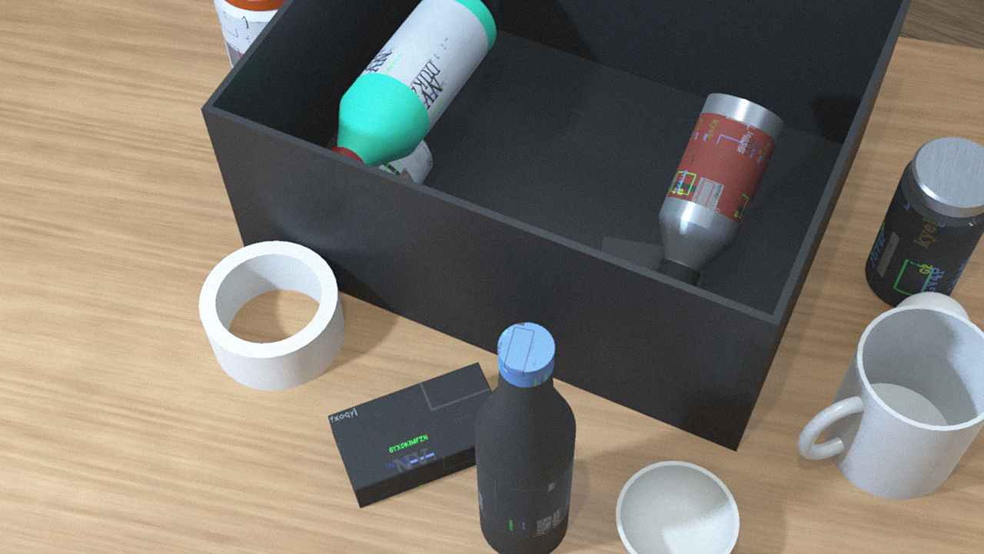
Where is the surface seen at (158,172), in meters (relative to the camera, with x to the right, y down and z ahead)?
(-0.271, -0.085, 1.028)

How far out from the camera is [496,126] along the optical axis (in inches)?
41.14

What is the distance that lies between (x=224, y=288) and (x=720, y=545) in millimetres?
393

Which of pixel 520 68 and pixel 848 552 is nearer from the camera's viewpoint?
pixel 848 552

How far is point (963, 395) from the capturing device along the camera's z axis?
33.66 inches

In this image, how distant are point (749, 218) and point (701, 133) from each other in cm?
12.2

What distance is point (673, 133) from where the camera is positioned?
103.8cm

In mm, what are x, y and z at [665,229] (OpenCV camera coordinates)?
(123, -34, 898)

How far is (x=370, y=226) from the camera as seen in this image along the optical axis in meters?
0.86

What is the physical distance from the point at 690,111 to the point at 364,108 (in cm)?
29.9

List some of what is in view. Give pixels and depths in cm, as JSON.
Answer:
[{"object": "jar", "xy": [930, 222], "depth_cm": 85.1}, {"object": "bowl", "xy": [676, 512], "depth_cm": 85.5}]

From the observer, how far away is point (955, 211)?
0.84 metres

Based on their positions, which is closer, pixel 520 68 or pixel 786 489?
pixel 786 489

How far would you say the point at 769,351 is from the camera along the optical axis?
2.514 feet

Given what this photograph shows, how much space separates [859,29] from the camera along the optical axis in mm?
929

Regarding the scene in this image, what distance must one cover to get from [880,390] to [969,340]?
0.10m

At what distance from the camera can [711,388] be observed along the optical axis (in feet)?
2.72

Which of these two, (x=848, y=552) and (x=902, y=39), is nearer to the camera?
(x=848, y=552)
